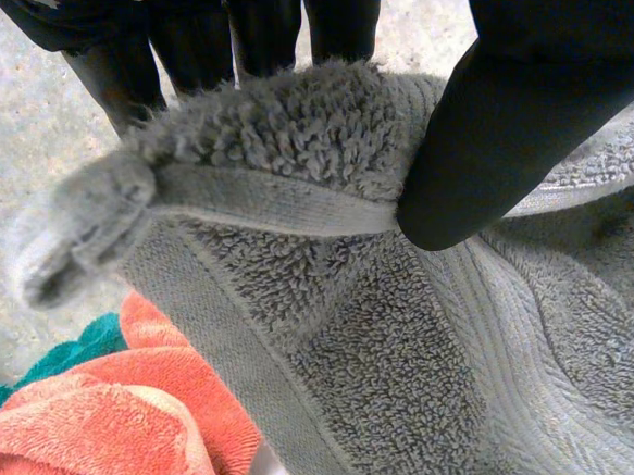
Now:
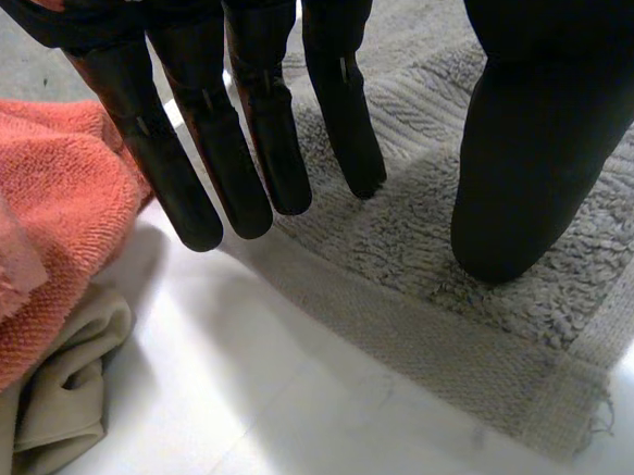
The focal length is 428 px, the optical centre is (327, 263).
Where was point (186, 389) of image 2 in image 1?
out of view
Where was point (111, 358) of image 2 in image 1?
out of view
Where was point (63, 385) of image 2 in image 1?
out of view
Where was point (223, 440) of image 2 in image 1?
out of view
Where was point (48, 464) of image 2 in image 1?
out of view
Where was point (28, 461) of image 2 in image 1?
out of view
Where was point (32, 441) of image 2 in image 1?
out of view
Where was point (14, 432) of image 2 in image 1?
out of view
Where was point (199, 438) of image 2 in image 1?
out of view
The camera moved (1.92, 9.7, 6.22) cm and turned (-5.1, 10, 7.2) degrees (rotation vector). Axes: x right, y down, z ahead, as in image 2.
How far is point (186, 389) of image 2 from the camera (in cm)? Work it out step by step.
In image 1: out of view, so can't triangulate
Depth by eye ≈ 14.1 cm
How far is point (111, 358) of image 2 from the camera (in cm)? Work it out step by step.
In image 1: out of view, so can't triangulate
Depth by eye ≈ 17.2 cm
